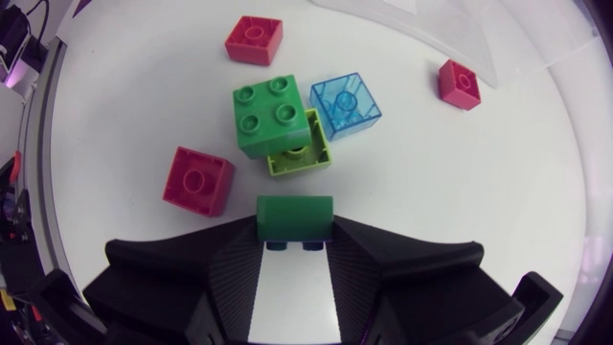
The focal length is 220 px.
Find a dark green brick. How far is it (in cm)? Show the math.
Pixel: (294, 216)
Endpoints: (257, 219), (332, 219)
Apparent span = 332 - 257 = 75 px
Actual span ≈ 3.4 cm
Distance from the camera = focal length · actual span / apparent span = 220 · 3.4 / 75 = 10.0 cm
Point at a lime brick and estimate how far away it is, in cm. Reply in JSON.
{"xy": [309, 159], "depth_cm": 11.5}
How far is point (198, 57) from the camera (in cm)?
14.8
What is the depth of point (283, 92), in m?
0.093
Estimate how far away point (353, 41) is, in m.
0.155
